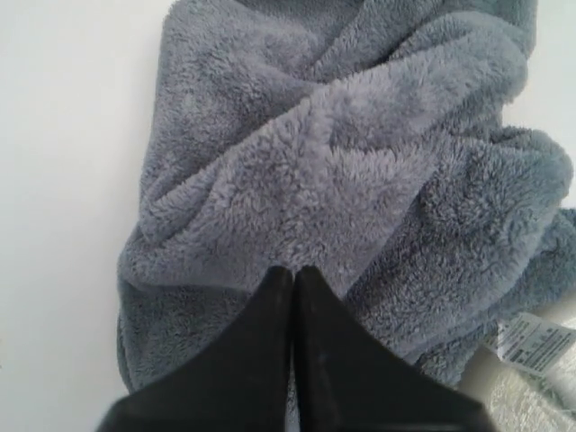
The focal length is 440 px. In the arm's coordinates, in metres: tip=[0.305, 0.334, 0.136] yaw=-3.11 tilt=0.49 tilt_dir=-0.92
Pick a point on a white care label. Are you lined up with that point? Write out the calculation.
White care label: pixel (535, 342)
Going straight down, the gripper lands at: (335, 286)
Gap right in the image ≈ 0.083 m
Gap up in the image ≈ -0.026 m
Image right, in the arm's axes = (cos(yaw), sin(yaw)) = (cos(-3.11), sin(-3.11)) = (-1.000, -0.032)
Image up, in the arm's axes = (-sin(yaw), cos(yaw)) = (0.032, -1.000)
Move = gap right × image right + gap up × image up = 0.083 × (-1.000, -0.032) + (-0.026) × (0.032, -1.000) = (-0.084, 0.023) m
Target = tip + move = (0.305, 0.334) + (-0.084, 0.023) = (0.221, 0.357) m
Length of the move = √((-0.084)² + 0.023²) = 0.087 m
Lined up (within 0.02 m)? 0.087 ≥ 0.02, so no
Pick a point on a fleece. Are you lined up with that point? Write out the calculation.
Fleece: pixel (360, 153)
Going straight down, the gripper lands at: (335, 286)
Gap right in the image ≈ 0.014 m
Gap up in the image ≈ 0.051 m
Image right, in the arm's axes = (cos(yaw), sin(yaw)) = (cos(-3.11), sin(-3.11)) = (-1.000, -0.032)
Image up, in the arm's axes = (-sin(yaw), cos(yaw)) = (0.032, -1.000)
Move = gap right × image right + gap up × image up = 0.014 × (-1.000, -0.032) + 0.051 × (0.032, -1.000) = (-0.012, -0.051) m
Target = tip + move = (0.305, 0.334) + (-0.012, -0.051) = (0.293, 0.283) m
Length of the move = √((-0.012)² + (-0.051)²) = 0.052 m
Lined up (within 0.02 m)? 0.052 ≥ 0.02, so no
